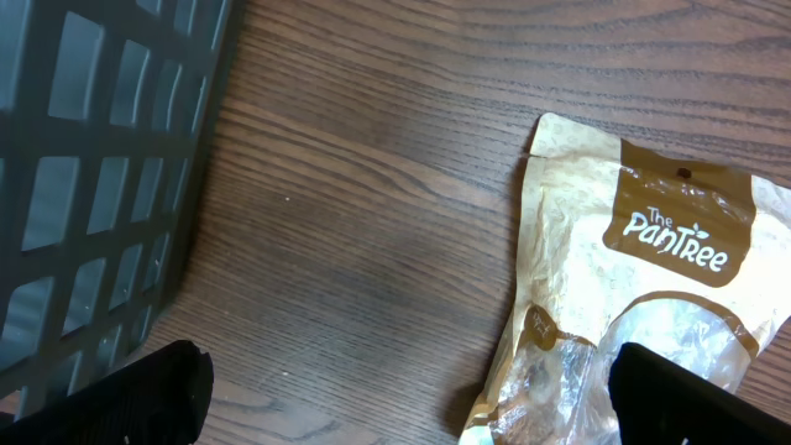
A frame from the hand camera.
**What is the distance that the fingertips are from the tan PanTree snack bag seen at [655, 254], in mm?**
163 millimetres.

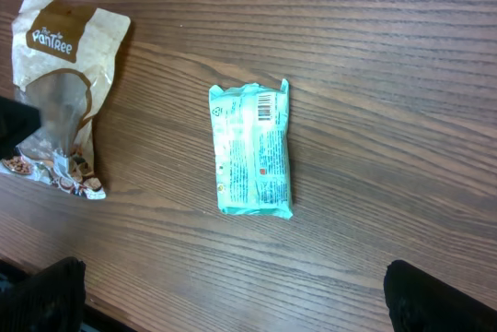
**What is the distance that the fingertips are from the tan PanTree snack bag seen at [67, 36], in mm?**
329 millimetres.

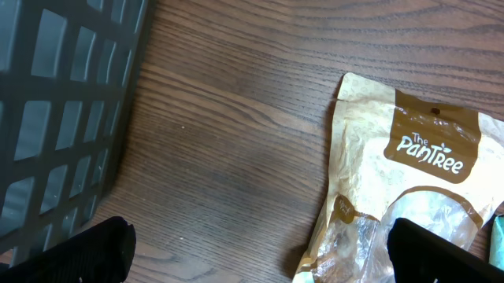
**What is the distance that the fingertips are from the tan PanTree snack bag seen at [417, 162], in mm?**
163 millimetres.

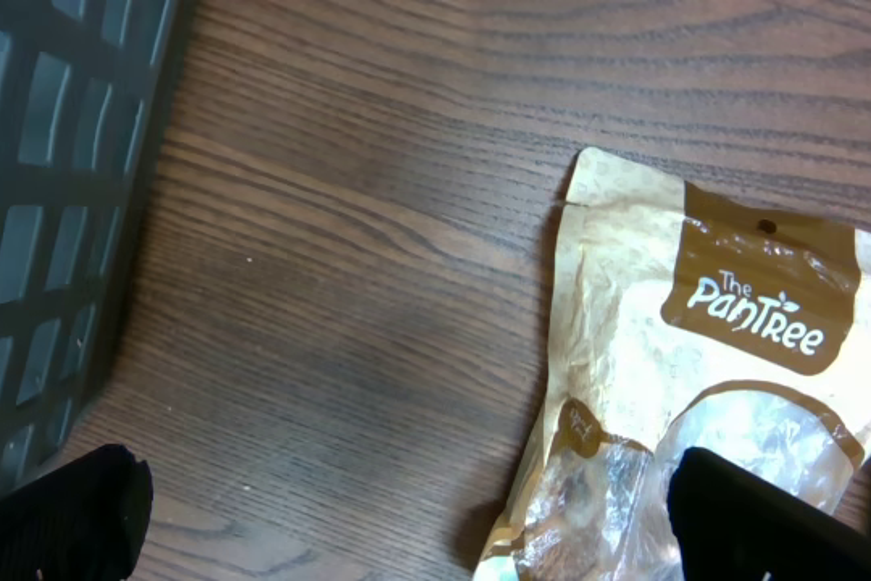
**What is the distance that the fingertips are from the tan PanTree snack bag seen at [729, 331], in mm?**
163 millimetres.

